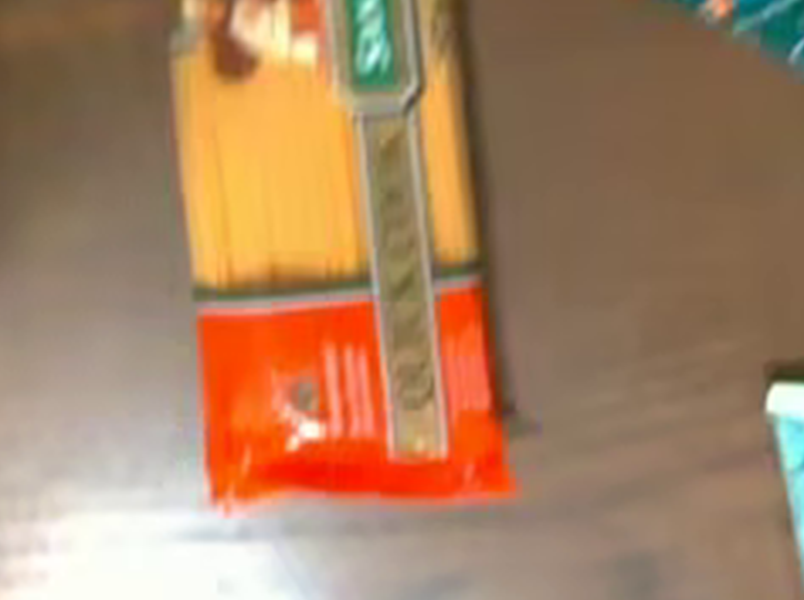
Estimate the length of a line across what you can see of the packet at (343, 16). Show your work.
Actual size ≈ 8.0 cm
Edge pixels: (178, 32), (452, 6)
Apparent size = √((452 - 178)² + (32 - 6)²) = 275 px
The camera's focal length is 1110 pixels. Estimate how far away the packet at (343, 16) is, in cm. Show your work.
Distance = focal length × actual size / apparent size = 1110 × 8.0 / 275 = 32.3 cm
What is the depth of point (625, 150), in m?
0.343
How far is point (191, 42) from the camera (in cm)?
32.0
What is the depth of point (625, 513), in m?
0.344
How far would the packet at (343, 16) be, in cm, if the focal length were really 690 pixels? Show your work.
Distance = focal length × actual size / apparent size = 690 × 8.0 / 275 = 20.1 cm
